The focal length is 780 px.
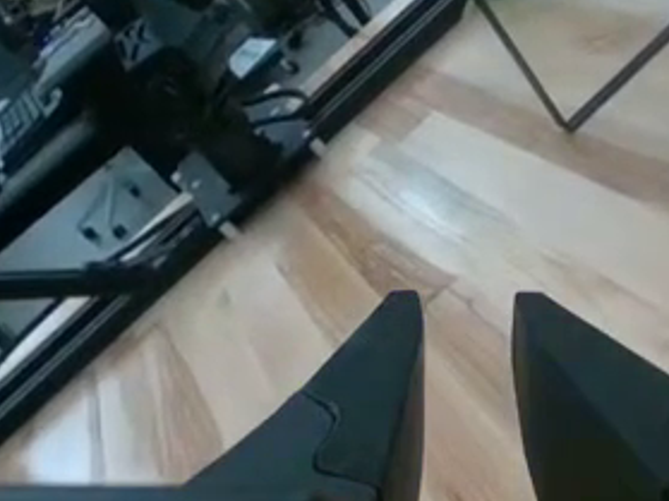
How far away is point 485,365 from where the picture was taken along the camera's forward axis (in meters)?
0.391

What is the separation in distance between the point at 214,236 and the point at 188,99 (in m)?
0.131

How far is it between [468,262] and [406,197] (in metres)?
0.109

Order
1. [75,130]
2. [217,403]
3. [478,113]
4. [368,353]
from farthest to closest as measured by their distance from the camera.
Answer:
1. [75,130]
2. [478,113]
3. [217,403]
4. [368,353]

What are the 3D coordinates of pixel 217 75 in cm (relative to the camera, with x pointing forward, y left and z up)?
(65.6, 9.8, 14.8)

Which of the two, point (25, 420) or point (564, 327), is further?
point (25, 420)

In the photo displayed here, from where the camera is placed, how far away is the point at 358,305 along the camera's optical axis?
500mm

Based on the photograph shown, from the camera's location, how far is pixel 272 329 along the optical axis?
0.548 m

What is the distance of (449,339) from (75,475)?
320 millimetres

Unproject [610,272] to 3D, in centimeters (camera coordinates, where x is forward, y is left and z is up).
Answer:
(37.7, -13.6, -1.1)

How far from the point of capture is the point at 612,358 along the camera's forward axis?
82 millimetres

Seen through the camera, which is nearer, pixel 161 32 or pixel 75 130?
pixel 161 32

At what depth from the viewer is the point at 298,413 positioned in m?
0.073

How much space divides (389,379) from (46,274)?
0.652 m

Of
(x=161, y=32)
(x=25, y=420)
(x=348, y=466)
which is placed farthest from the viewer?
(x=25, y=420)

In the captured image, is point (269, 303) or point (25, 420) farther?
point (25, 420)

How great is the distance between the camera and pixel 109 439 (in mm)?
592

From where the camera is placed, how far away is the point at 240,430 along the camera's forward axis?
0.493 m

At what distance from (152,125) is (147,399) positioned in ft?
0.725

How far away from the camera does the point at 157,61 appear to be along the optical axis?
615 millimetres

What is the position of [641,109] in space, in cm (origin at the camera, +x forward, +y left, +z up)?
(44.3, -18.1, 8.3)

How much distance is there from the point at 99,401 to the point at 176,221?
7.19 inches

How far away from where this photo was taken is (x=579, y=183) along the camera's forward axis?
43.7cm
